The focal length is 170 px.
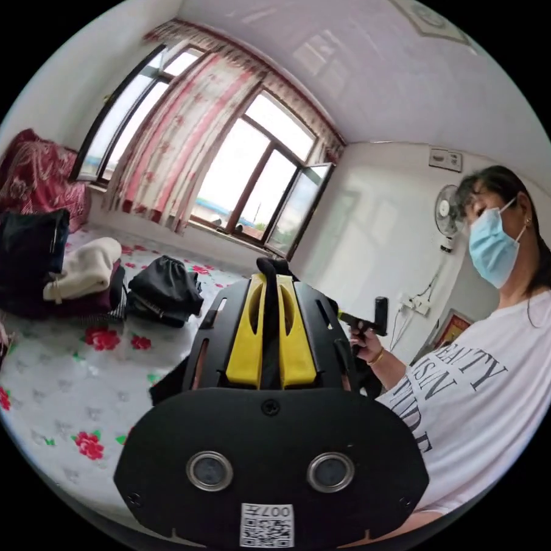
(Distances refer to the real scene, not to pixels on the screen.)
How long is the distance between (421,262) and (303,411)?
1838 millimetres

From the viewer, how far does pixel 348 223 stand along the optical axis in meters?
1.930

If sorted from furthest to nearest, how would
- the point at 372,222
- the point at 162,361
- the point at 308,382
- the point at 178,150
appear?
the point at 372,222 > the point at 178,150 > the point at 162,361 > the point at 308,382

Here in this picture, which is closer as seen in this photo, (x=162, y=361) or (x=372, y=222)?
(x=162, y=361)

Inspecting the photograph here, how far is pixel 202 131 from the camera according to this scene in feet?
3.999

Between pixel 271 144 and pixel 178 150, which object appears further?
pixel 271 144

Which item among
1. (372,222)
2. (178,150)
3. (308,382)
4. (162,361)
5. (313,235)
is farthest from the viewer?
(313,235)

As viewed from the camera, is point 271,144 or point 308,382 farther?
point 271,144

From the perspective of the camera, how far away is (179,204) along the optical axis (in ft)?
4.746

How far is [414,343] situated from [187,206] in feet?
8.276

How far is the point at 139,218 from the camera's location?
49.87 inches

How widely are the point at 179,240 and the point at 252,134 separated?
1525 millimetres

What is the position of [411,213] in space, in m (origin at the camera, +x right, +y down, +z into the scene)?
(1.415, -0.639, 1.373)

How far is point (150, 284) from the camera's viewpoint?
1.716 feet

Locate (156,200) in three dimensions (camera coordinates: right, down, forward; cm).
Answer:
(-113.1, -71.7, 130.8)

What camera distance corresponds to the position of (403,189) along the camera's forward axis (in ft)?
4.756

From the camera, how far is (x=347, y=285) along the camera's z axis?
1.816 m

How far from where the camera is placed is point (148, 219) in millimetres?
1334

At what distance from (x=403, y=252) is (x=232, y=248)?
6.162ft

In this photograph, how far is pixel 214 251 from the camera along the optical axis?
1.880 m

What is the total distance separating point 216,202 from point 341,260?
64.30 inches

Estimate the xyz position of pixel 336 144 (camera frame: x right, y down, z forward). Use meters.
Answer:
(0.899, -1.920, 1.993)

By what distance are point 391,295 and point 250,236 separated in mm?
1863
